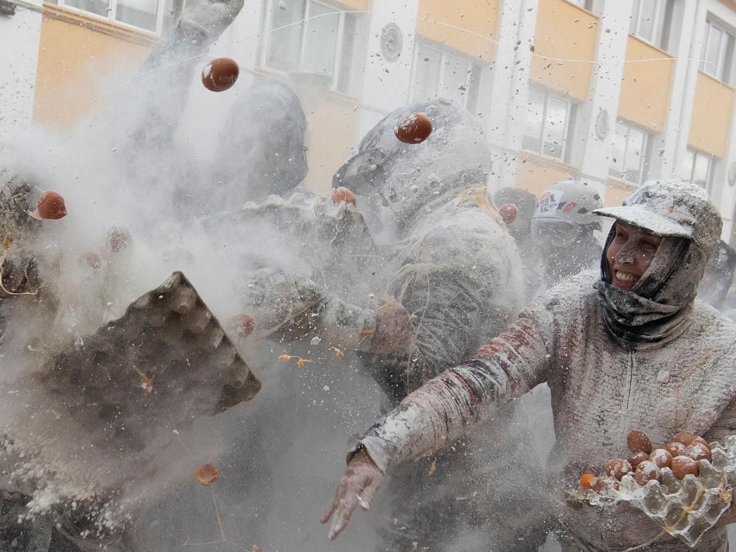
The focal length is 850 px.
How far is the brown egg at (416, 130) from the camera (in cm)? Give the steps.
Endpoints: (395, 128), (433, 128)
Real span ~ 14.1 cm
Apparent span = 433 - 395 = 38 px
Depth = focal length * real span / apparent span = 850 * 14.1 / 38 = 315.4 cm
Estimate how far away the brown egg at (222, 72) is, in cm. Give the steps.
Endpoints: (200, 75), (239, 75)
Real span ~ 12.5 cm
Apparent span = 239 - 200 = 39 px
Depth = focal length * real span / apparent span = 850 * 12.5 / 39 = 272.4 cm
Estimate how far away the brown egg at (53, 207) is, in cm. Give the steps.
Endpoints: (36, 207), (66, 207)
Real span ~ 8.2 cm
Apparent span = 66 - 36 = 30 px
Depth = focal length * real span / apparent span = 850 * 8.2 / 30 = 232.3 cm
